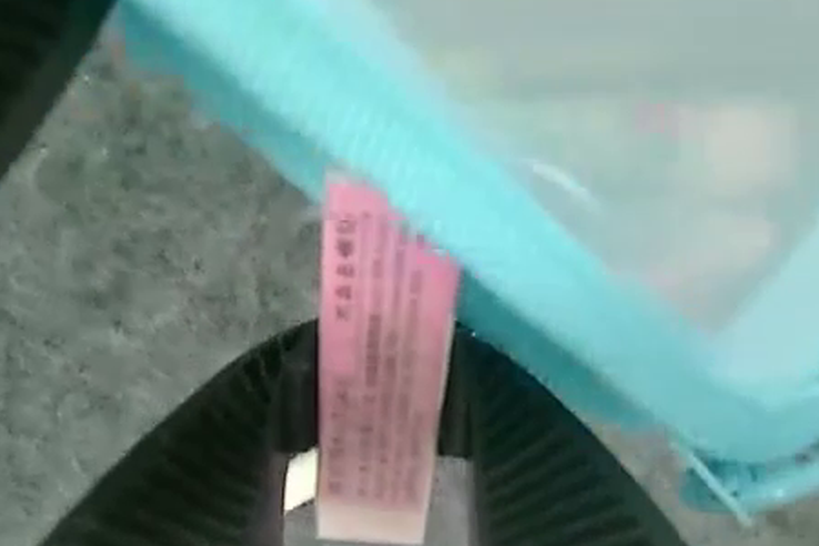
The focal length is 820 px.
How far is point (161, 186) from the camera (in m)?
0.199
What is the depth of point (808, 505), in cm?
22.3
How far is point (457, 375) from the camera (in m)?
0.123
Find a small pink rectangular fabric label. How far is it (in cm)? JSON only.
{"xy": [374, 423], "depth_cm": 12.6}
